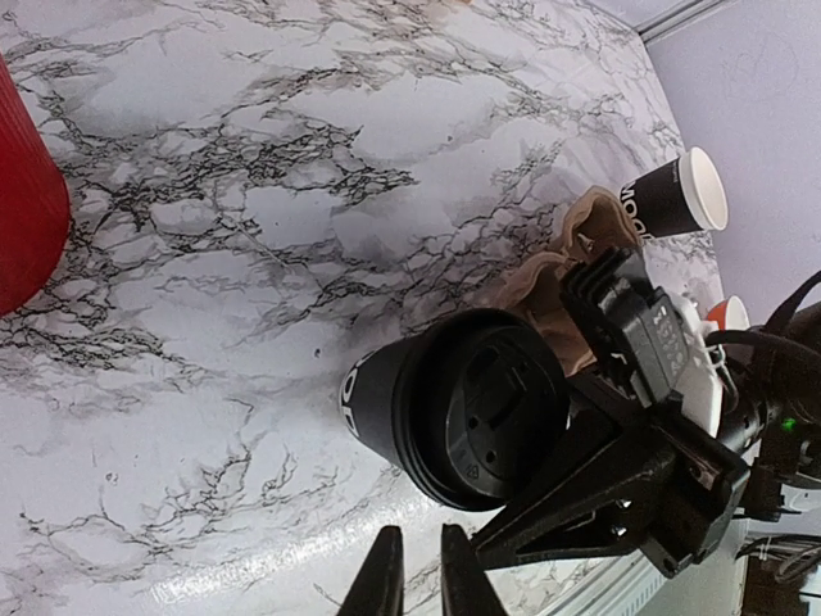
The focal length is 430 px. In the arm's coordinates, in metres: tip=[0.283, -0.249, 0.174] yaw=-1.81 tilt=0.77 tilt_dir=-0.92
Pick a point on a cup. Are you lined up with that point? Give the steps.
Cup: at (680, 198)
Spot straight below the gripper: (274, 444)
Error right in the image ≈ 0.341 m
Error up in the image ≈ 0.197 m
Image right, in the arm's axes = (cos(yaw), sin(yaw)) = (cos(-1.81), sin(-1.81)) = (-0.237, -0.972)
Image up, in the arm's axes = (-sin(yaw), cos(yaw)) = (0.972, -0.237)
Move = error right × image right + error up × image up = 0.341 × (-0.237, -0.972) + 0.197 × (0.972, -0.237) = (0.111, -0.378) m
Goal = tip + move = (0.283, -0.249) + (0.111, -0.378) = (0.394, -0.627) m
Length of the move = √(0.111² + (-0.378)²) = 0.394 m
Lined up (within 0.02 m)? 0.394 ≥ 0.02, so no
